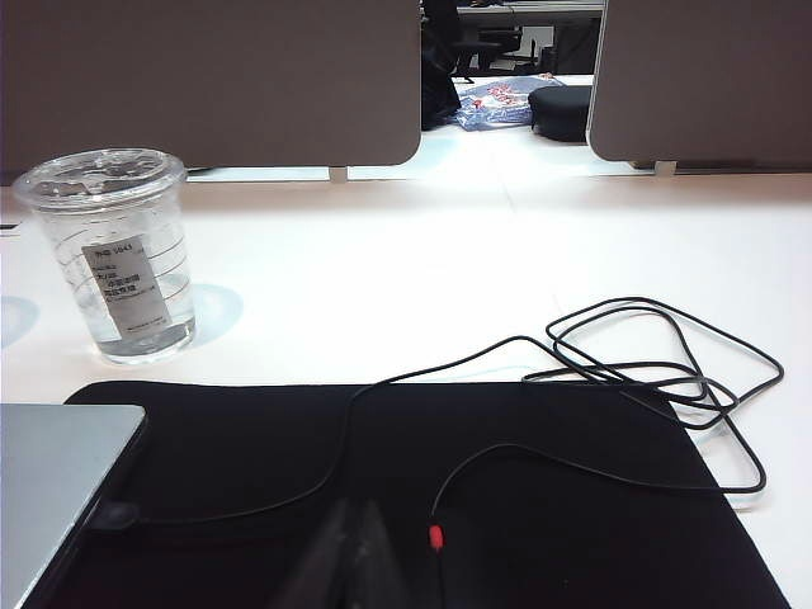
remaining stroke from the jaw tips to the cup at [105, 206]: 24.4 centimeters.
hand lateral shift for the cup at [105, 206]: Left: 17.1 centimeters.
